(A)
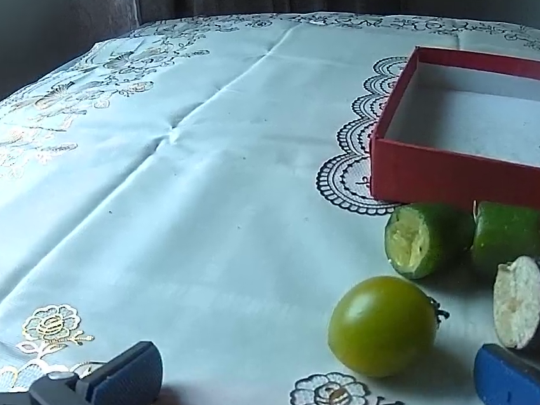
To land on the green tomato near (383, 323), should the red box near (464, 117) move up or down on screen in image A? Down
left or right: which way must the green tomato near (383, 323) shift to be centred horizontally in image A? Left
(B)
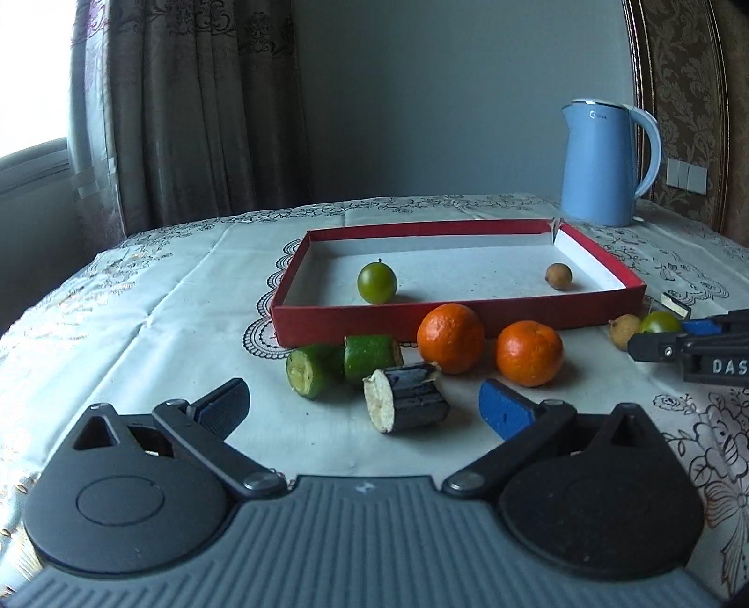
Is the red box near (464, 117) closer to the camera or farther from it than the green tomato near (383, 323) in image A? Farther
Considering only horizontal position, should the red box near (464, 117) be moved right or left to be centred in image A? Left
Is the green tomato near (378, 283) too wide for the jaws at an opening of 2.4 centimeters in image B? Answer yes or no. Yes
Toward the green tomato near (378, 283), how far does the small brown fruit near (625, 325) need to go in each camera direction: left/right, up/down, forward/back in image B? Left 18.2 centimeters, up 3.2 centimeters, forward 7.8 centimeters
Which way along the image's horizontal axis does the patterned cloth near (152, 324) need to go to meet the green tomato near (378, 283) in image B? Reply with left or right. Right
